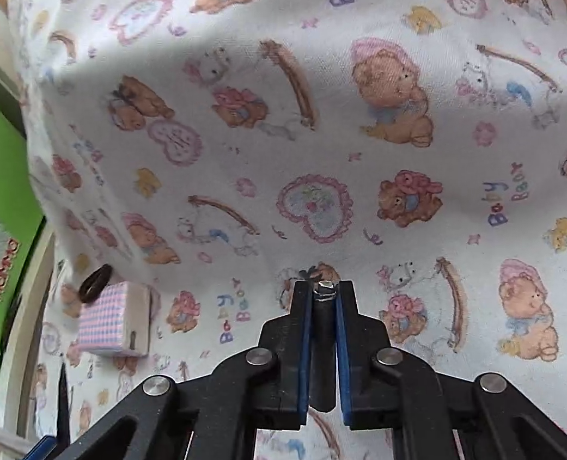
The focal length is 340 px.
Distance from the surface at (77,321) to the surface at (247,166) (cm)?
26.7 cm
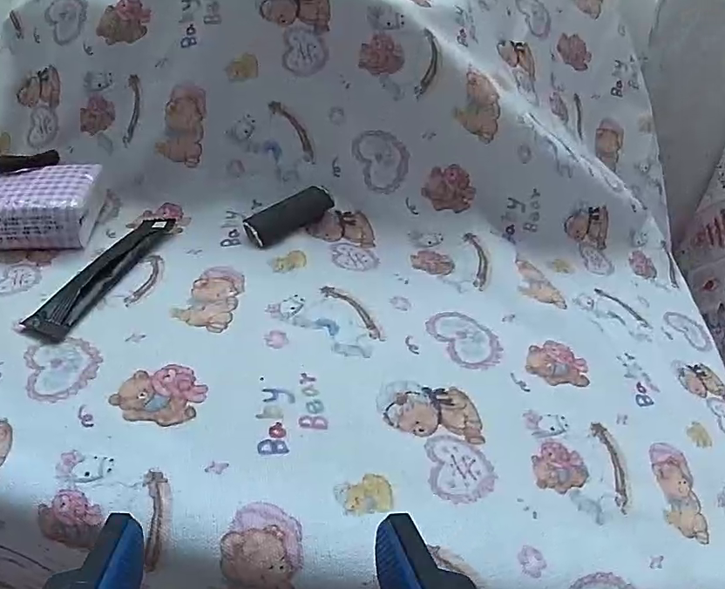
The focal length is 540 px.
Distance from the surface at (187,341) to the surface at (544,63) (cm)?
32.0 cm
